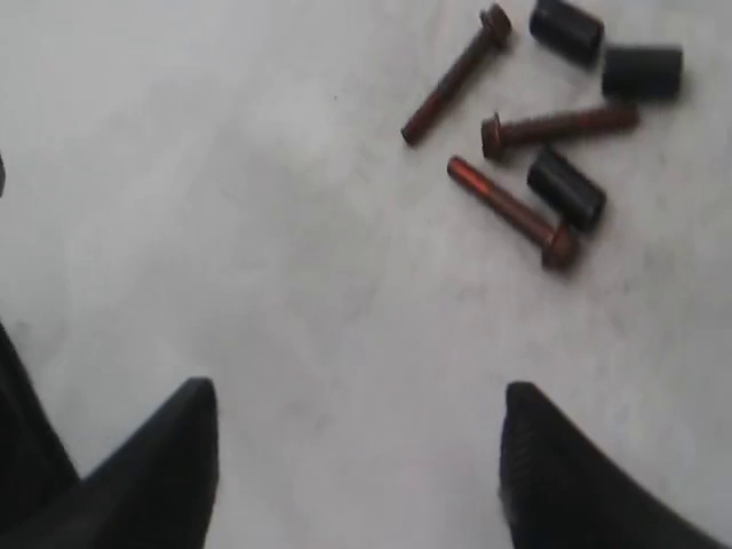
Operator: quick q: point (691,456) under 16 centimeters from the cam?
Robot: no
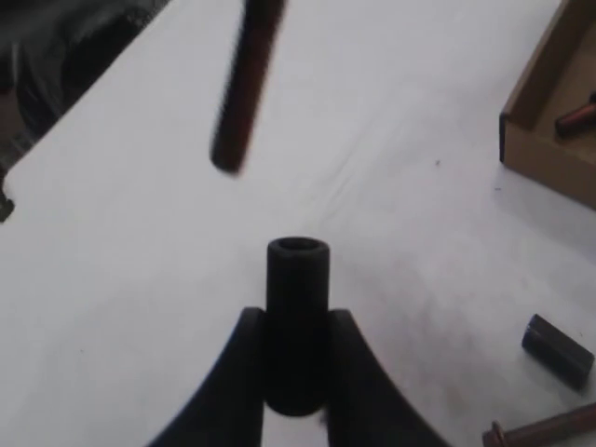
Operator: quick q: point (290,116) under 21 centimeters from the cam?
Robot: no
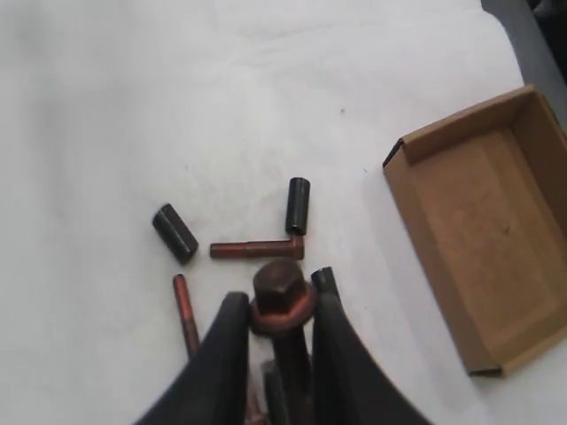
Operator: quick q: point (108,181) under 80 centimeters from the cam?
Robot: yes
